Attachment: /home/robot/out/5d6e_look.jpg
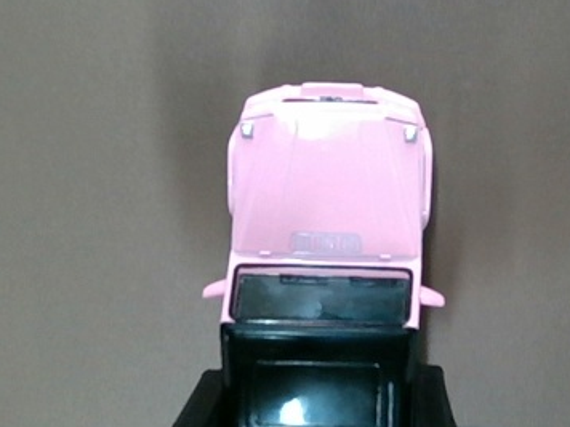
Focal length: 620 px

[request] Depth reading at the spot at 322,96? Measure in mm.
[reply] 152 mm
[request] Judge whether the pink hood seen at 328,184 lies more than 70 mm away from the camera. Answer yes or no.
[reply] yes
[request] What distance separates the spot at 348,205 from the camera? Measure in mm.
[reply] 147 mm
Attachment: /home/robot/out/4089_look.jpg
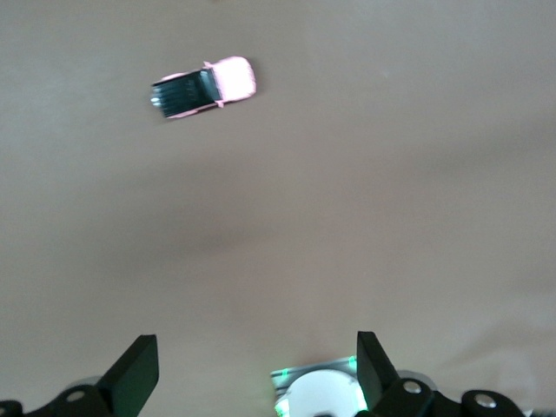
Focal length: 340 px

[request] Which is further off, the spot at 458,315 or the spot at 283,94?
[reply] the spot at 458,315
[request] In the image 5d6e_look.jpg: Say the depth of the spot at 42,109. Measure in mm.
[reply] 186 mm
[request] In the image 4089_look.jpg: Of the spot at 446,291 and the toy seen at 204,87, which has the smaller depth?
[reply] the toy seen at 204,87
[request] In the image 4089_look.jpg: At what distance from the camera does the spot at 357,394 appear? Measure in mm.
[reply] 636 mm
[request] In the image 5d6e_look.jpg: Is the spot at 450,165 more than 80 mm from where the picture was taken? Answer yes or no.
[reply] yes
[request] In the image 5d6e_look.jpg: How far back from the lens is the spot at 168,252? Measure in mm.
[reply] 189 mm
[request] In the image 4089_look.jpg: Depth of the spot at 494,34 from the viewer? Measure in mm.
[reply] 441 mm
